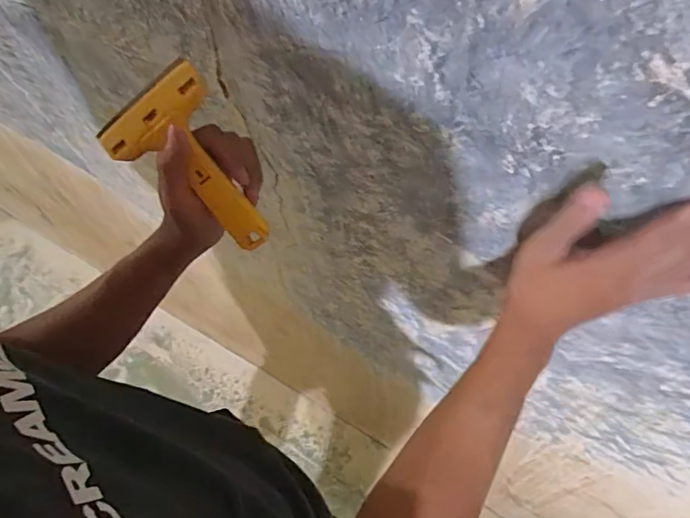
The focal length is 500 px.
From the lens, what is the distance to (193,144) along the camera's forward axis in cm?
37.8

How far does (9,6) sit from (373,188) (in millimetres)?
529

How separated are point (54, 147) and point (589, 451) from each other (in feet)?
3.614

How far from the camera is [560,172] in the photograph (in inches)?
14.45

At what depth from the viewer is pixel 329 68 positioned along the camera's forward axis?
41.3 centimetres

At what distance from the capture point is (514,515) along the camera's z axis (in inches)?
49.64

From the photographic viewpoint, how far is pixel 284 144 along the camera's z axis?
0.533 metres

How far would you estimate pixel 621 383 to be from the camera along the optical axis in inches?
21.14

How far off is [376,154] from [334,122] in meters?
0.049

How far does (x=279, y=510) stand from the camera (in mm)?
447

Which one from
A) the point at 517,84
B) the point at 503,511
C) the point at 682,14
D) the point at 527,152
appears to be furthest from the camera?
the point at 503,511

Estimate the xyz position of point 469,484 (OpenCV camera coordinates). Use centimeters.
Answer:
(9.0, 16.2, 35.7)

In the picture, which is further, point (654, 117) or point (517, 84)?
point (517, 84)

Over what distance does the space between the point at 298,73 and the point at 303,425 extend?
1.290 meters

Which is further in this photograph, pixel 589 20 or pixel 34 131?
pixel 34 131

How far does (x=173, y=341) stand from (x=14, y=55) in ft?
3.788

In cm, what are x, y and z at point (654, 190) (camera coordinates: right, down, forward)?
(21.0, -4.6, 33.7)

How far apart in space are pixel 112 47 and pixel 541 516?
3.951ft

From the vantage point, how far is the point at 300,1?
0.374 m

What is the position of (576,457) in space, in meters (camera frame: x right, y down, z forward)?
(0.351, 0.301, 0.755)

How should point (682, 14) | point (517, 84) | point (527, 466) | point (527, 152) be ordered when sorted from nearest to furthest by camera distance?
point (682, 14) → point (517, 84) → point (527, 152) → point (527, 466)

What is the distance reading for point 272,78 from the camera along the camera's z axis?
0.459m

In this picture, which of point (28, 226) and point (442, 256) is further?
point (28, 226)
